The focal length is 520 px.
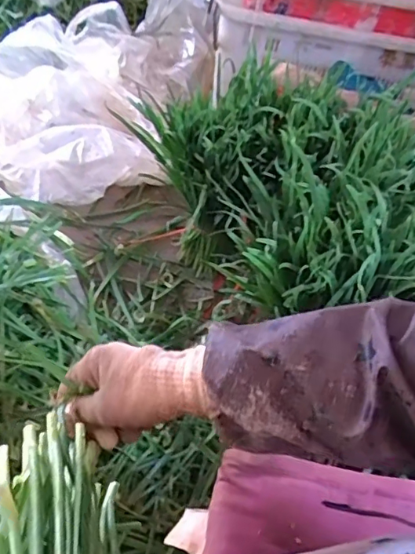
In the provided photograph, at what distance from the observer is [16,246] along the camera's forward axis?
730mm

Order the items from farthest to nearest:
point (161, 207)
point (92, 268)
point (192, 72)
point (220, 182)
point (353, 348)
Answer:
point (192, 72) → point (161, 207) → point (92, 268) → point (220, 182) → point (353, 348)

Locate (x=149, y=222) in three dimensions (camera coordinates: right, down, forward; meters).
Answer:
(-0.132, -0.121, 1.167)

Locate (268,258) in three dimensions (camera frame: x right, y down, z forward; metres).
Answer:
(0.077, -0.022, 0.674)

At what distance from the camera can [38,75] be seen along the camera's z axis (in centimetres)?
123.4

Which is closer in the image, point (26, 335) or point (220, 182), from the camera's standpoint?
point (26, 335)

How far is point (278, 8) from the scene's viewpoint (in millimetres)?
1079

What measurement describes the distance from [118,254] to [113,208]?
0.130m

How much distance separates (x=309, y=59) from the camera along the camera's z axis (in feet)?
3.778

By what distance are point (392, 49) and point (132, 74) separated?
1.956 ft

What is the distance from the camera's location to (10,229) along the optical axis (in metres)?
0.799

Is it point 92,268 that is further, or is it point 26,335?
point 92,268

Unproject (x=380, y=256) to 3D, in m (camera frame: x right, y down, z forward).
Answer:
(0.201, -0.022, 0.626)

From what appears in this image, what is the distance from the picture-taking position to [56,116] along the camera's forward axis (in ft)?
3.931

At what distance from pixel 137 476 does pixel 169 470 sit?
0.052m

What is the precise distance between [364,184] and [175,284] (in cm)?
47.2

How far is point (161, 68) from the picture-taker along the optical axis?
1353 mm

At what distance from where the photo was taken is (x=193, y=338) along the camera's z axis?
979 mm

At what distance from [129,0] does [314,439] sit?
149.0cm

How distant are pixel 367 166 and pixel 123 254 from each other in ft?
1.820

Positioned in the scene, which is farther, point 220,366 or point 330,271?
point 330,271

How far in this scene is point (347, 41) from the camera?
111.9 centimetres

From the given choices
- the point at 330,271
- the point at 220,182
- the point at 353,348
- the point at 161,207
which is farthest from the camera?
the point at 161,207
